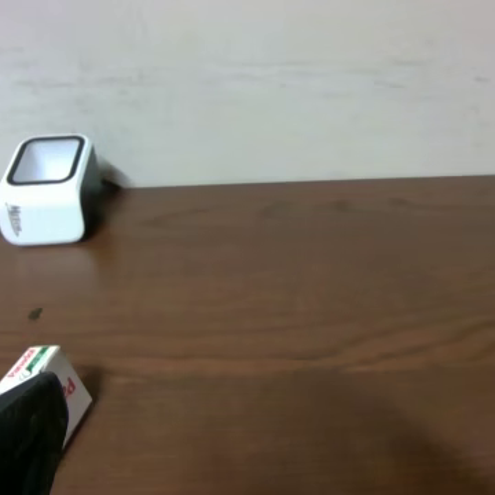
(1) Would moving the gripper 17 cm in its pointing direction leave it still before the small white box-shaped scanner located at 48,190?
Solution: Yep
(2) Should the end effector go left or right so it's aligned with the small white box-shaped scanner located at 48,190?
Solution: Left
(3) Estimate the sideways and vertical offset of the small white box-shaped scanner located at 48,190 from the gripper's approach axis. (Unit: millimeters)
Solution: Left by 244 mm, down by 67 mm
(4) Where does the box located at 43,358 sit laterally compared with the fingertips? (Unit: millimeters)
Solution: Left by 143 mm
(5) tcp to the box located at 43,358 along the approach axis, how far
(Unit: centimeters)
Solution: ~14 cm
